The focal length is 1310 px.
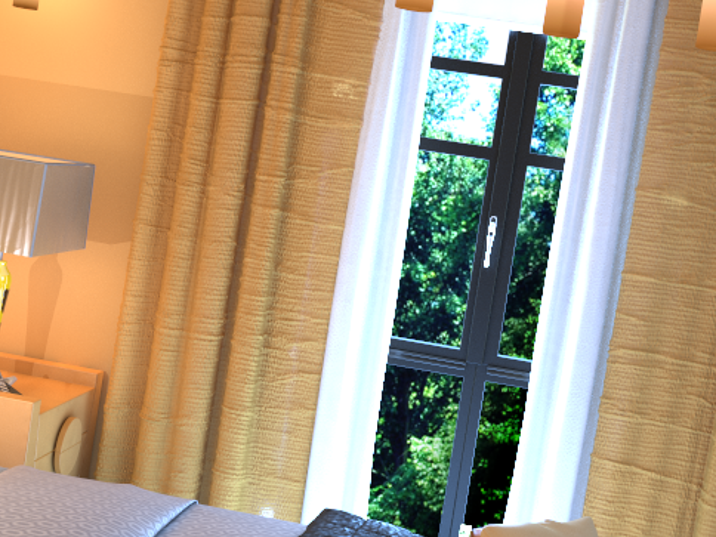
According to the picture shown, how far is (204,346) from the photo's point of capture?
4474 millimetres

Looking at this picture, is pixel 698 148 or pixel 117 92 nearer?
pixel 698 148

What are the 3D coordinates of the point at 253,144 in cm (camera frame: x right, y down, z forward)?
(-36, -43, 450)

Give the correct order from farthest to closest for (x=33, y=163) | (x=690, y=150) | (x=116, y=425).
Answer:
(x=116, y=425) > (x=690, y=150) > (x=33, y=163)

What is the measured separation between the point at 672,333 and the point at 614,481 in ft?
1.73

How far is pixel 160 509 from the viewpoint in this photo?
355 centimetres

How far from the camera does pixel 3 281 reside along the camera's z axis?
4285mm

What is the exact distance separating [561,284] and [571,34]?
1.52 m

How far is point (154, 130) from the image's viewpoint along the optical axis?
14.7 feet

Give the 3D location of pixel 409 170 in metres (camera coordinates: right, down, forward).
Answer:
(0.17, -0.33, 4.48)

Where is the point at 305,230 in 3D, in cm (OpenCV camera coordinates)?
(-18, -13, 448)

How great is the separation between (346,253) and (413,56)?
0.71 meters

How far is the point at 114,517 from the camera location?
11.0 ft

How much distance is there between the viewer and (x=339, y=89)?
174 inches

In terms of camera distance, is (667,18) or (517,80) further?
(517,80)

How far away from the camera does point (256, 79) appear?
442 cm

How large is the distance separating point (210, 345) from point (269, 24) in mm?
1113

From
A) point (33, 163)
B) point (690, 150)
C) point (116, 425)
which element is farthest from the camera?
point (116, 425)

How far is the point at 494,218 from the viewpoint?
4.76 meters

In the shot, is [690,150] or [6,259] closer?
[690,150]

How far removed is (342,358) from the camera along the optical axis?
176 inches

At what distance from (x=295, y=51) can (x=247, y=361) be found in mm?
1063

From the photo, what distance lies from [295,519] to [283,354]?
0.57m
